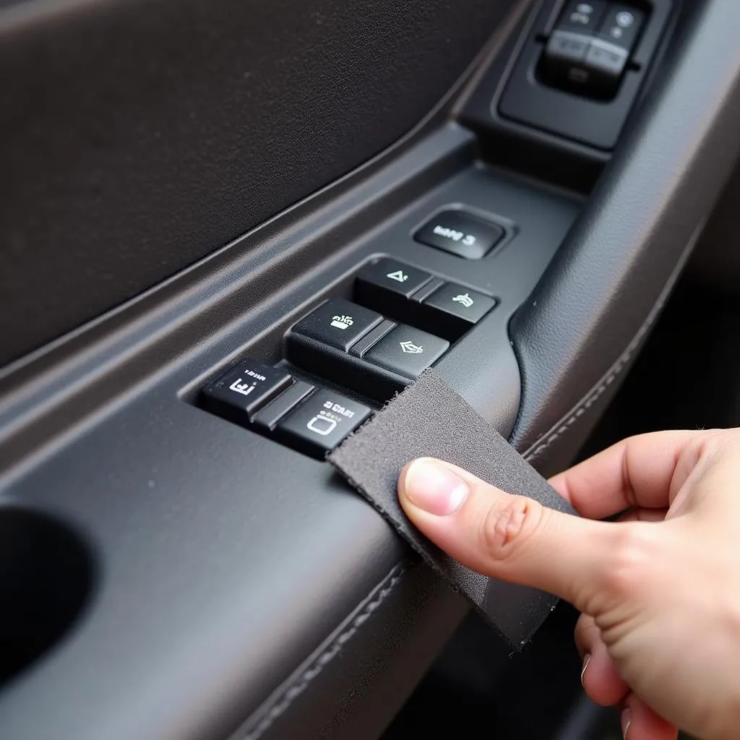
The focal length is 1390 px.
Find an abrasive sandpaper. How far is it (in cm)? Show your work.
Location: (468, 450)
Opposite edges: (393, 399), (537, 627)
Size in the image = sqrt((537 - 393)^2 + (627 - 399)^2) = 270 px
Actual size ≈ 7.0 cm
Depth = focal length * actual size / size in the image = 1390 * 7.0 / 270 = 36.0 cm
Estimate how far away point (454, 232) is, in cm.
44.1
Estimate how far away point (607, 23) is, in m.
0.479
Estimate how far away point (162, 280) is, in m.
0.362
